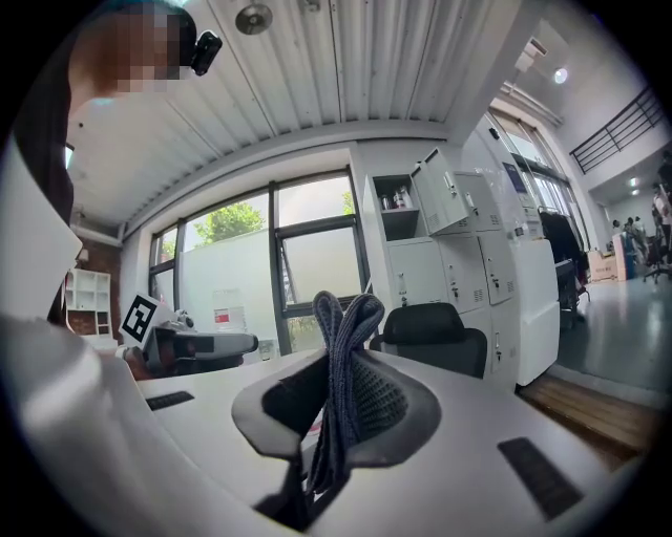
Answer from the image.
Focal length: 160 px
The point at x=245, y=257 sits 174 cm from the camera.
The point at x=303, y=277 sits 173 cm from the camera.
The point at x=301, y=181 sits 181 cm from the camera.
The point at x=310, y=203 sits 180 cm from the camera.
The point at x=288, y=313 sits 157 cm from the camera.
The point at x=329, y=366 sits 10 cm from the camera.
